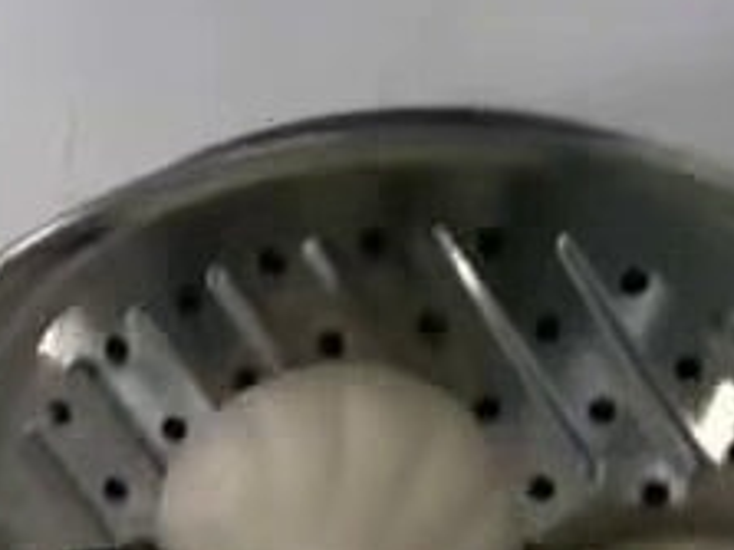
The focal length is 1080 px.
What is the Euclidean distance between the point at x=340, y=294 and the point at x=74, y=153? [centimetres]
Answer:
around 18.3 cm
how far away is the point at x=436, y=324 from the point at x=630, y=126
[centimetres]
Answer:
around 16.7 cm
Let me check the distance from the point at x=360, y=275 to the point at x=515, y=24. [centimetres]
Answer:
around 16.8 cm
How far does the camera sit from the point at x=136, y=518? [centimetres]
Answer:
around 27.4 cm
Could you check if the point at x=360, y=275 is closer to the camera than 10 cm? Yes or no?
Answer:
no
what is distance of the point at x=340, y=294 to the camera
[centimetres]
Answer:
around 26.3 cm
How far from the camera would you say the point at x=630, y=126 is? [centimetres]
Answer:
around 39.8 cm
Under 50 cm from the camera, the point at x=74, y=153? Yes or no?
Answer:
yes
